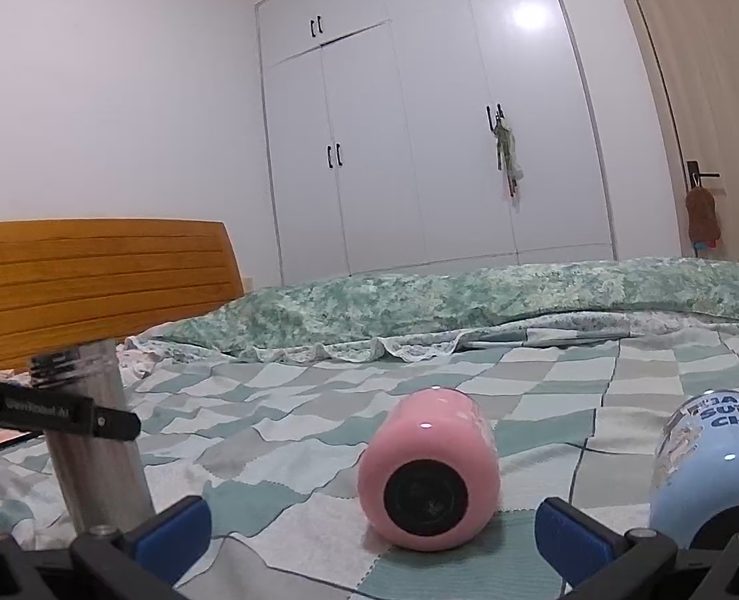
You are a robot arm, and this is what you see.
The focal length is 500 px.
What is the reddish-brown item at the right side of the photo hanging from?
The door handle

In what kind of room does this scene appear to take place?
A bedroom

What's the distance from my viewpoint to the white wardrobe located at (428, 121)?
Depth: 2.31 m.

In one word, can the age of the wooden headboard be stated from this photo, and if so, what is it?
Unknown

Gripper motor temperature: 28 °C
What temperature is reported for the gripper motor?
The gripper motor temperature is reported as 28 °C.

